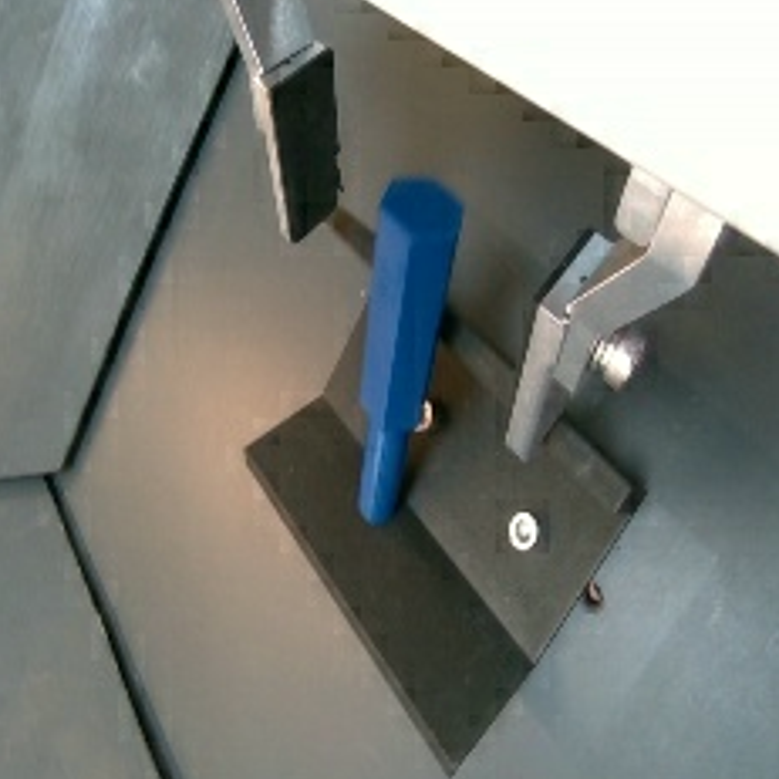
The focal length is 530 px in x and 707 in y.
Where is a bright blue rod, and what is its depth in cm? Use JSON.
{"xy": [396, 349], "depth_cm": 14.5}
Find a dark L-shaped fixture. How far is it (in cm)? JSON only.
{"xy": [463, 571], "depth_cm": 19.4}
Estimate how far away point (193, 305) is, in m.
0.296
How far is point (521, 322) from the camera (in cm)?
19.8
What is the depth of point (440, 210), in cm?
13.0
